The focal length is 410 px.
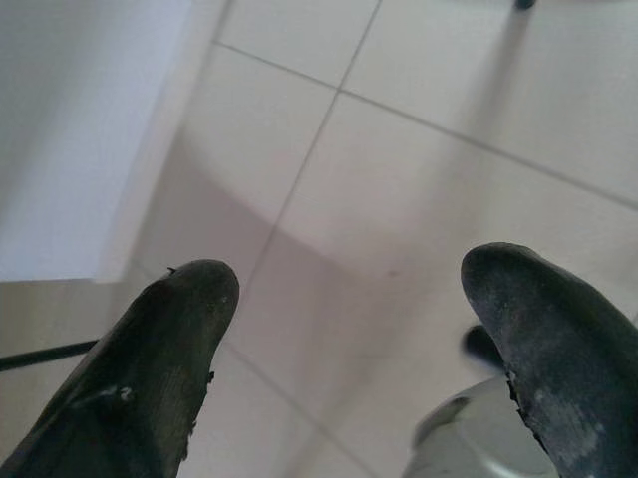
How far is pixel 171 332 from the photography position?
70 mm

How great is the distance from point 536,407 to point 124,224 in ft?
3.46

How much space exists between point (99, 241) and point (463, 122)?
0.87 meters

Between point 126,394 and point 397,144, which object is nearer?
point 126,394

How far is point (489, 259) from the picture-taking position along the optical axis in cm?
9.1

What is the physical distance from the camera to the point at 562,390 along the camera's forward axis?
0.07m

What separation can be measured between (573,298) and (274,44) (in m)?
0.86

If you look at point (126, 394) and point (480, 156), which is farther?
point (480, 156)

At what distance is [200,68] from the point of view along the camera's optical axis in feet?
3.07

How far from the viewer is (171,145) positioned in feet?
3.18

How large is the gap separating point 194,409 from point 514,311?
0.07m

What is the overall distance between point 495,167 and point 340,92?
0.31m

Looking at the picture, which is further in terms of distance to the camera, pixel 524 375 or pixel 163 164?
pixel 163 164

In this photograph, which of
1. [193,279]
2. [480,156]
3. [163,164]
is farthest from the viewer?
[163,164]

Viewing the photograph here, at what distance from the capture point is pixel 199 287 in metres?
0.08

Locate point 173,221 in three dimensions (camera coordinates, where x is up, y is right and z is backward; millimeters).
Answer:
(29, -338, -940)

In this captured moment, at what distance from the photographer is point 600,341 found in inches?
2.45

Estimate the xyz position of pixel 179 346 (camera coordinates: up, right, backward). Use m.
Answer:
(-0.020, -0.024, -0.071)

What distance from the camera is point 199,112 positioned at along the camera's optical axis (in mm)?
921

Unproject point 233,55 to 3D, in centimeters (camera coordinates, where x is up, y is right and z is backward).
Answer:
(38.9, -18.6, -87.6)

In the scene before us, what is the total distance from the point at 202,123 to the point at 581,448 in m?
0.94

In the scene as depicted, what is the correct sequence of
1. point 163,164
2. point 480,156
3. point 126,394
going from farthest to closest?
point 163,164
point 480,156
point 126,394

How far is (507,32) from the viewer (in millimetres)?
613
